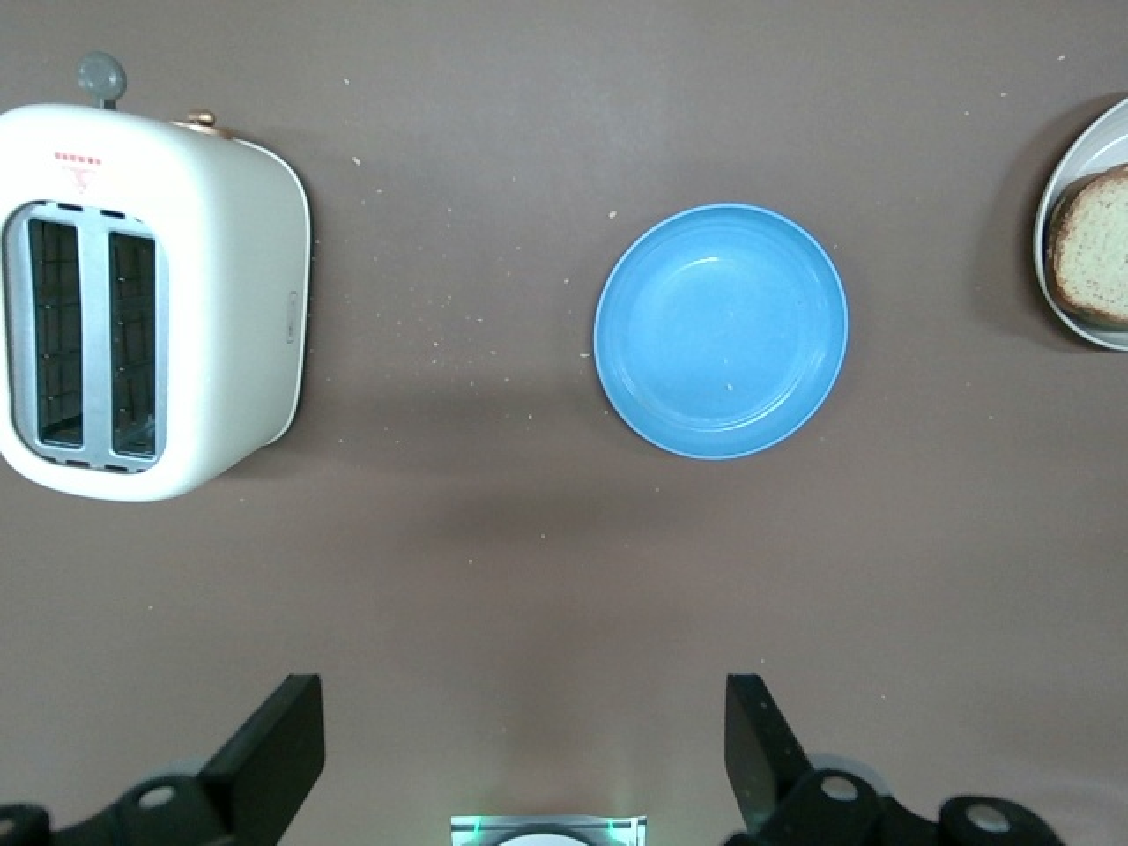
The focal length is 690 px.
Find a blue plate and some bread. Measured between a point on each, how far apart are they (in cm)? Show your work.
Blue plate: pixel (721, 330), depth ~ 54.6 cm
Bread: pixel (1093, 242), depth ~ 49.9 cm
Offset in the image plane ~ 27.1 cm
Depth offset = 54.6 - 49.9 = 4.7 cm
Distance = sqrt(offset in the image plane**2 + depth offset**2) = sqrt(27.1**2 + 4.7**2) = 27.5 cm
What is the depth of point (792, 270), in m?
0.530
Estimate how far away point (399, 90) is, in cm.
49.8
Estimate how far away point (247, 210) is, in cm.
41.2
